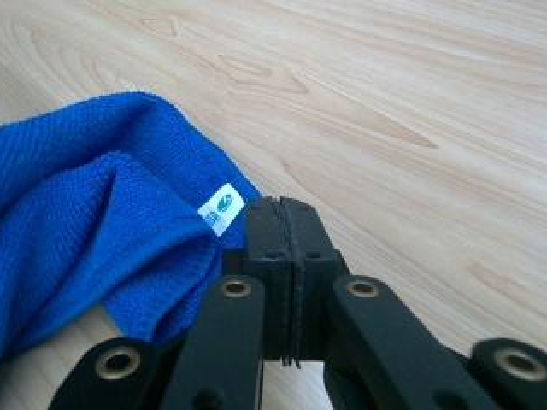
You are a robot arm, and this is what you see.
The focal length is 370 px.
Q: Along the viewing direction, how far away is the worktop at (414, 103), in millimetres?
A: 205 mm.
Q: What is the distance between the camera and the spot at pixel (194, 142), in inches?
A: 5.8 in.
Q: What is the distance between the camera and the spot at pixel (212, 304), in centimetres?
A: 6.4 cm.
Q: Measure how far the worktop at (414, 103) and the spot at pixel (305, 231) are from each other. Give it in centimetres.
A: 14.7 cm.
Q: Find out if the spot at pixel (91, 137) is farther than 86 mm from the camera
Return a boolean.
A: True
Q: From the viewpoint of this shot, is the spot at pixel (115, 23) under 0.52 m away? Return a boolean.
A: True
